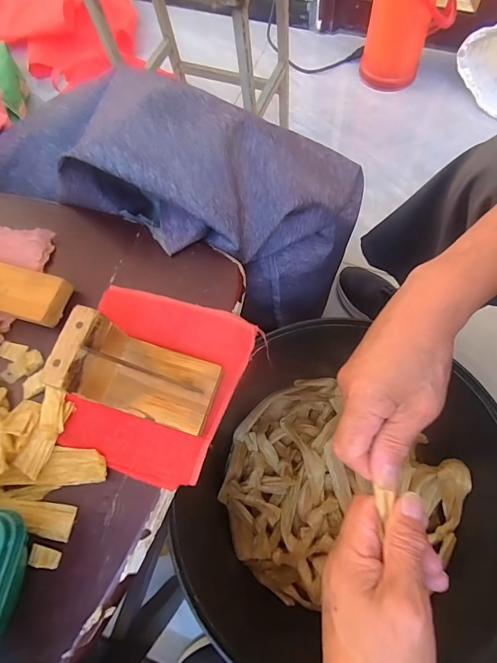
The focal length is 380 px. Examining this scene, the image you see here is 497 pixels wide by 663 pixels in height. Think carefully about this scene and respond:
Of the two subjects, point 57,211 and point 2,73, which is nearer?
point 57,211

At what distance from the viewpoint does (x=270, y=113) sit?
977 mm

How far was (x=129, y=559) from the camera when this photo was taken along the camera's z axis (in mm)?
307

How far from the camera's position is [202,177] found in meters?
0.35

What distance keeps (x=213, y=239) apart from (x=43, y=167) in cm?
31.2

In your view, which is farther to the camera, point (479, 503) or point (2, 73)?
point (2, 73)

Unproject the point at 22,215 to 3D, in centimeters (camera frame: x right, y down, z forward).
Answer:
(-24.7, -12.8, 42.3)

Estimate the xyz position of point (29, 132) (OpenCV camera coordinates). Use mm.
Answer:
(-297, -272, 520)

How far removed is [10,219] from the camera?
42.1 cm

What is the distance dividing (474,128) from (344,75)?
1.299 feet

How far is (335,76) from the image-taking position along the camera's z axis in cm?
105.5

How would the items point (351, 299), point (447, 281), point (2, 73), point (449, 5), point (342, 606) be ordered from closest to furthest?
point (342, 606) < point (447, 281) < point (351, 299) < point (449, 5) < point (2, 73)

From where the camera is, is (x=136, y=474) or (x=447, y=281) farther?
(x=136, y=474)

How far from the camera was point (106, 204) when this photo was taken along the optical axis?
0.41 meters

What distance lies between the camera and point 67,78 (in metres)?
1.09

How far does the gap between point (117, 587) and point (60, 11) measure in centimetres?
146.8

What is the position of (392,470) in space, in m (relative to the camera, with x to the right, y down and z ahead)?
(0.098, 0.093, 0.255)

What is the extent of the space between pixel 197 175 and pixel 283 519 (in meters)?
0.42

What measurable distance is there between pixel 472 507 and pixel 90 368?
43.2 cm

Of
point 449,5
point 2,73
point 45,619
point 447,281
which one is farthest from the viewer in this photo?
point 2,73

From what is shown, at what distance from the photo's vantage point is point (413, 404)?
247mm

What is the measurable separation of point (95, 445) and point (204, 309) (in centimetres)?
14.7

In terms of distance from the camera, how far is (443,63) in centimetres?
103.8
